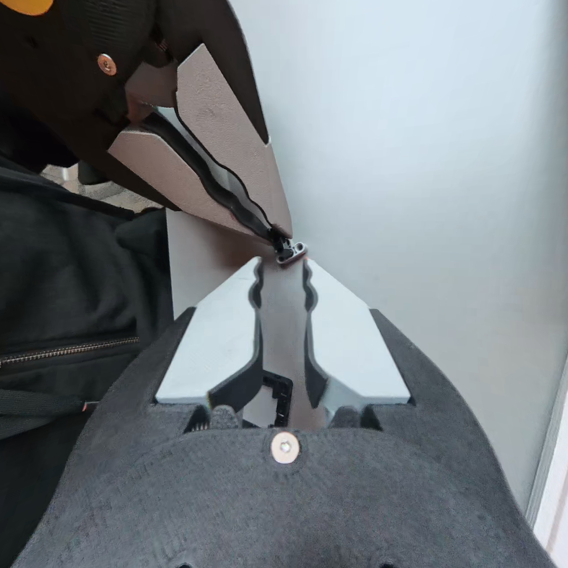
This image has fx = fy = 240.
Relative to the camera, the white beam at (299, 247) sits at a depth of 17.4 cm.
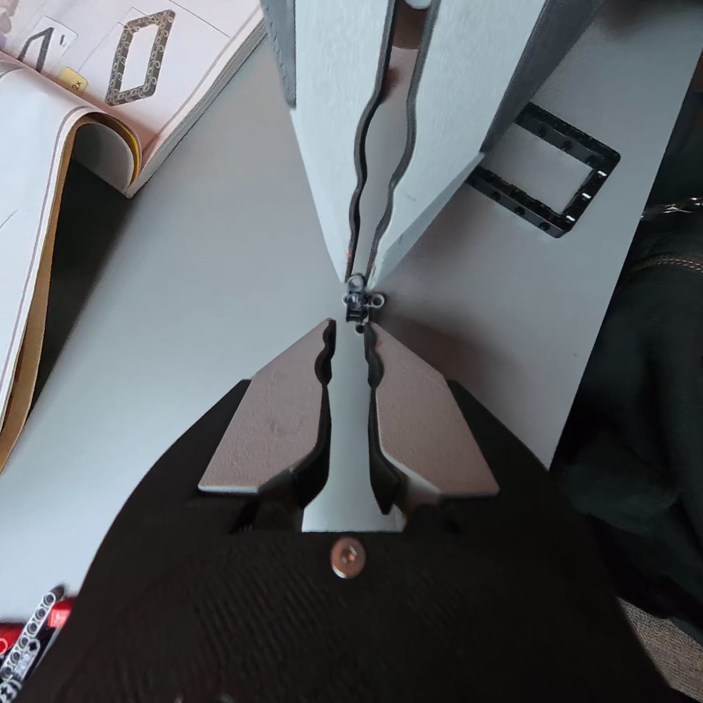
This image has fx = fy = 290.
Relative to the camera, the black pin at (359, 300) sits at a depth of 14.2 cm.
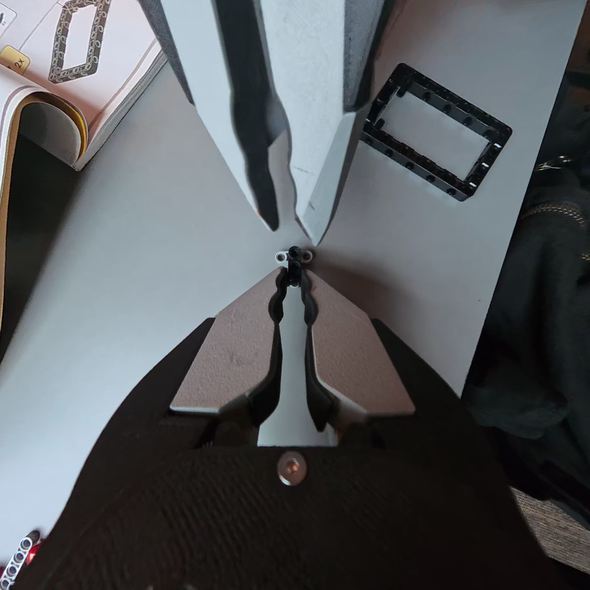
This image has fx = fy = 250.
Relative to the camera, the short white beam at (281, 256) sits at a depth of 16.1 cm.
